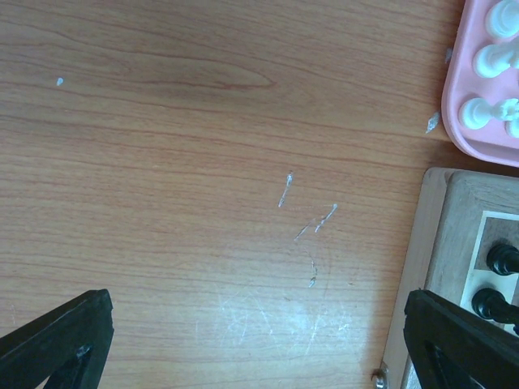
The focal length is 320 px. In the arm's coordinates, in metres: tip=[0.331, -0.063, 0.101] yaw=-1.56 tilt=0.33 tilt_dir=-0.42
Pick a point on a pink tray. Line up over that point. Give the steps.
Pink tray: pixel (489, 143)
Going straight down, the gripper lands at: (236, 236)
Offset right in the image ≈ 0.151 m
Offset up in the image ≈ 0.052 m
Image right, in the arm's axes = (cos(yaw), sin(yaw)) = (cos(-1.56), sin(-1.56)) = (0.011, -1.000)
Image up, in the arm's axes = (-sin(yaw), cos(yaw)) = (1.000, 0.011)
Move = offset right × image right + offset up × image up = 0.151 × (0.011, -1.000) + 0.052 × (1.000, 0.011) = (0.054, -0.150) m
Target = tip + move = (0.331, -0.063) + (0.054, -0.150) = (0.385, -0.213) m
Distance to move = √(0.054² + (-0.150)²) = 0.159 m
Already lined up (within 0.02 m)? 0.159 ≥ 0.02, so no
